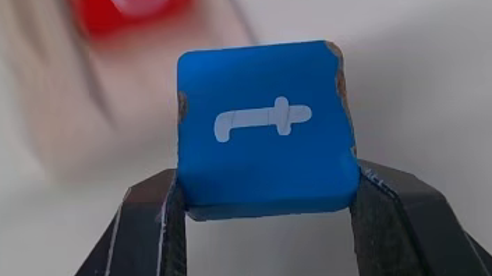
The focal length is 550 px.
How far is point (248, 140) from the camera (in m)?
0.098
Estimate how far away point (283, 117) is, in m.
0.099
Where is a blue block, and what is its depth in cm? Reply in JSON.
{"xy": [268, 147], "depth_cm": 9.7}
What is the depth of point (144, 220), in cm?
7.5
